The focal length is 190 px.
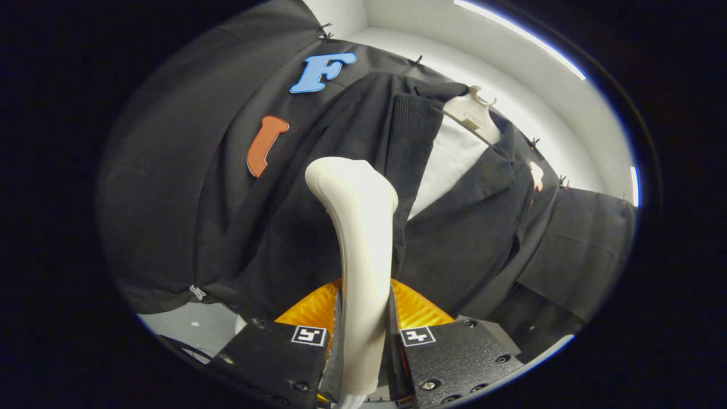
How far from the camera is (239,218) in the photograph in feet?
0.781

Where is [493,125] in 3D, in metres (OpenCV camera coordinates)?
(0.237, -0.188, 0.254)

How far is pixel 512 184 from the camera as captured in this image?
0.240 metres

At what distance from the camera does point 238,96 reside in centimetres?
53.6

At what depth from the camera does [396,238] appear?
215 millimetres

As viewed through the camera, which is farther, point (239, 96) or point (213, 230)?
point (213, 230)

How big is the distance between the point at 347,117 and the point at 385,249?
0.203 meters

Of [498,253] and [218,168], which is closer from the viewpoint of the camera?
[498,253]

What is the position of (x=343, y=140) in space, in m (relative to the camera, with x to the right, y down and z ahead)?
(-0.031, -0.102, 0.213)

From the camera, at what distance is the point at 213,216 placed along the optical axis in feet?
2.261

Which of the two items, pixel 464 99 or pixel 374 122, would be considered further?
pixel 464 99

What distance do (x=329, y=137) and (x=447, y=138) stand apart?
0.166 m

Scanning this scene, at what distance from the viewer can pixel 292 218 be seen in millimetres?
208

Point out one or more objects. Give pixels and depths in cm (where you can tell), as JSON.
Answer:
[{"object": "dark black jacket", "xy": [318, 227], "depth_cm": 20.7}, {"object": "white wall", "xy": [511, 74]}, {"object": "long curved garment steamer", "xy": [361, 244], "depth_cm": 11.3}, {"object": "white shirt", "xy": [448, 165], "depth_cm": 23.4}, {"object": "white plastic hanger", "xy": [474, 111]}]

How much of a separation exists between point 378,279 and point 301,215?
136 mm

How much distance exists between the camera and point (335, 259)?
0.690 feet

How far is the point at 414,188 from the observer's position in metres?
0.220

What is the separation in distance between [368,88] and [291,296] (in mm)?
368
